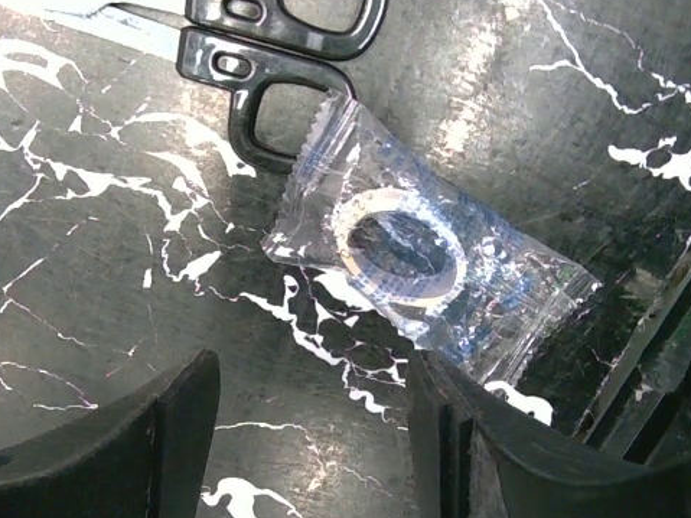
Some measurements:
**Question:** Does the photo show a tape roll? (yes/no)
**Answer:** yes

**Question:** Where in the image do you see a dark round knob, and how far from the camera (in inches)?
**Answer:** no dark round knob in this image

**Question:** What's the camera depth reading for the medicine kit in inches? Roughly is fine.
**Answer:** not visible

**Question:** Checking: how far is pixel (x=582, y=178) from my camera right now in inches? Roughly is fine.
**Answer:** 6 inches

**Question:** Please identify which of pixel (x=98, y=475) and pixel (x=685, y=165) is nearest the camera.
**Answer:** pixel (x=98, y=475)

